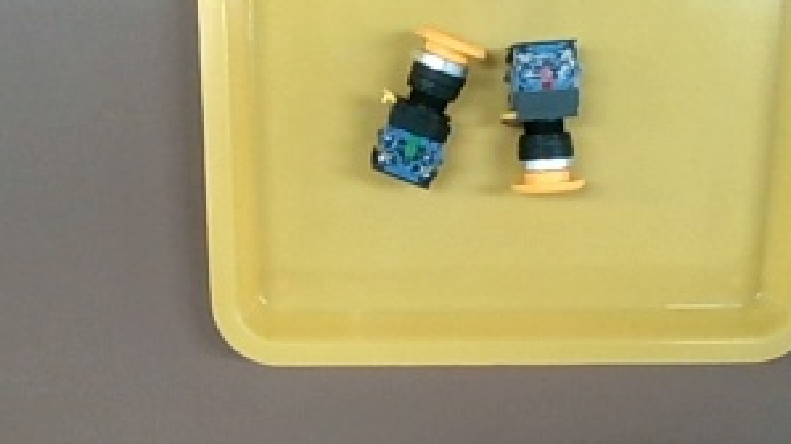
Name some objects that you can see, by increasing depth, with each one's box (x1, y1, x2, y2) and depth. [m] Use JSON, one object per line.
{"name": "small toy figure", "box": [503, 40, 585, 196], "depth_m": 0.524}
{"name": "small toy figure", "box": [370, 26, 487, 188], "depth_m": 0.535}

